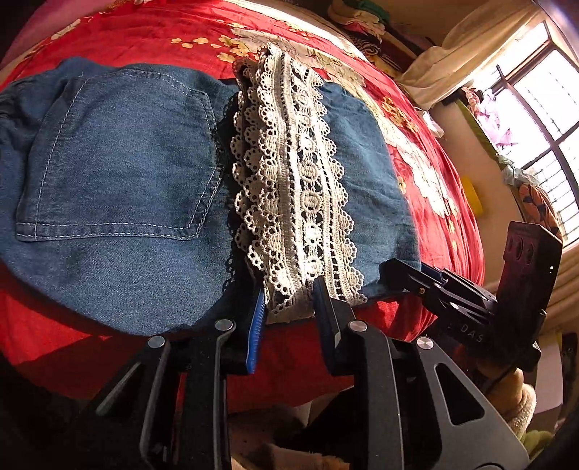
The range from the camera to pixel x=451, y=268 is 9.5 inches.
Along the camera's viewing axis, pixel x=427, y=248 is 8.5 inches out.
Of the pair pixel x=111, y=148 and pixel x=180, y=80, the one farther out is pixel x=180, y=80.
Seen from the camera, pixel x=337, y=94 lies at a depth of 7.6 inches.
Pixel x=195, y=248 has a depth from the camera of 4.1 inches.
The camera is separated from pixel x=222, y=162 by 4.9 inches.
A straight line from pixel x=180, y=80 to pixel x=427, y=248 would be 10.9 inches long.
